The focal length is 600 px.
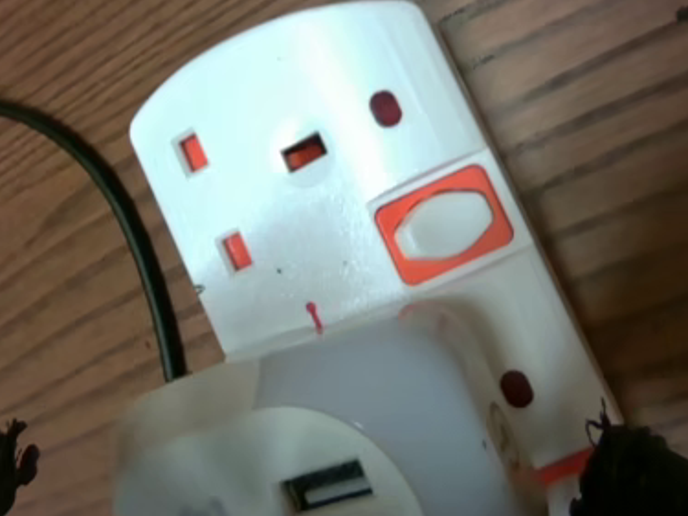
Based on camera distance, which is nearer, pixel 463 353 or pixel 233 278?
pixel 463 353

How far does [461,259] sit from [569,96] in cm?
4.2

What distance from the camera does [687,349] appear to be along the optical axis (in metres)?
0.121

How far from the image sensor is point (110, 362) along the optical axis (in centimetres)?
16.7

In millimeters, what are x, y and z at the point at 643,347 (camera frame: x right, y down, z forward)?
(59, 18, 123)

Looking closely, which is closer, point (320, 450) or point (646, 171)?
point (320, 450)

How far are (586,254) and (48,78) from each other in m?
0.145

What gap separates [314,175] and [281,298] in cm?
2.5

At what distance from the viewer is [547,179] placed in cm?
12.4

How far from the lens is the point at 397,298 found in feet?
0.359

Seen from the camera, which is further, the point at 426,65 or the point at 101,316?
the point at 101,316

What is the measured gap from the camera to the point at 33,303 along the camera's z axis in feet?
0.567

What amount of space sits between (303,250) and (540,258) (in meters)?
0.043

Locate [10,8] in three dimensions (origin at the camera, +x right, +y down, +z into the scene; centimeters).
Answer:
(-9.5, -7.1, 16.1)

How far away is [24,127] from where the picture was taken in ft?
0.541

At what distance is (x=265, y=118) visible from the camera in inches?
4.48

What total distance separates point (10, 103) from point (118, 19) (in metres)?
0.044

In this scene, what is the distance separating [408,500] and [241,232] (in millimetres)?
62

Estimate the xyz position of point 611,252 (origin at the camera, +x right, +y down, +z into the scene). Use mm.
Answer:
(53, -1, 122)

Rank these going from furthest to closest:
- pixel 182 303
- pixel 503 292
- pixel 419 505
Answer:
pixel 182 303, pixel 503 292, pixel 419 505

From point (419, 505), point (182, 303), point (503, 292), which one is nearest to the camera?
point (419, 505)

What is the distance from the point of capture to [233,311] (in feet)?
0.400

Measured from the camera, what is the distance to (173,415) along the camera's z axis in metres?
0.094
